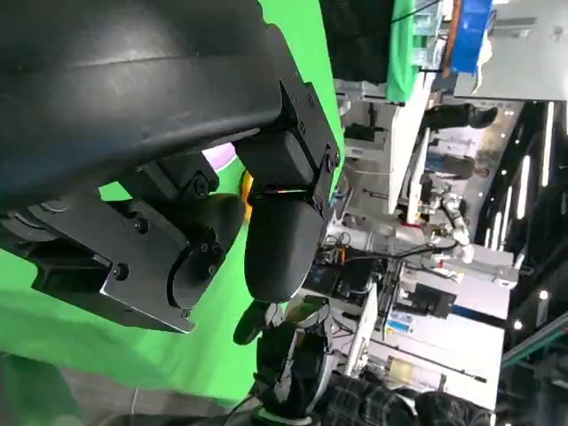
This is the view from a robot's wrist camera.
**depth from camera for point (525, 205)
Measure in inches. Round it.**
It's about 161 in away.

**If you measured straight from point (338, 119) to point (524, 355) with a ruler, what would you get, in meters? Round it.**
About 3.70 m, straight-line.

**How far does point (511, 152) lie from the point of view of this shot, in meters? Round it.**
Around 4.56 m.

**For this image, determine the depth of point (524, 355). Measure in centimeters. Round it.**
Close to 333 cm.

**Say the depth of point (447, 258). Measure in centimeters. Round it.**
The depth is 274 cm.

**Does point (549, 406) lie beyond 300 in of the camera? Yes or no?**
No.

